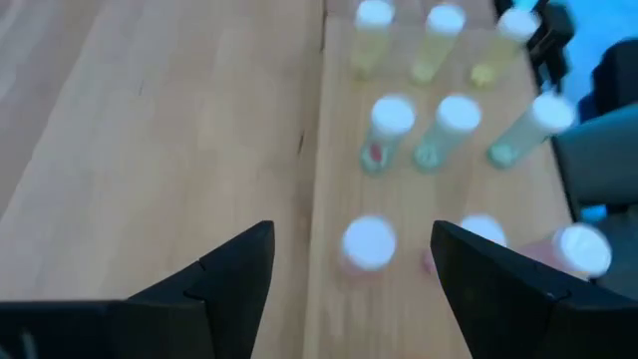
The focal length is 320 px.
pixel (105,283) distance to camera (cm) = 25
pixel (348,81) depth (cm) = 29
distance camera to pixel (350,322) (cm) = 21
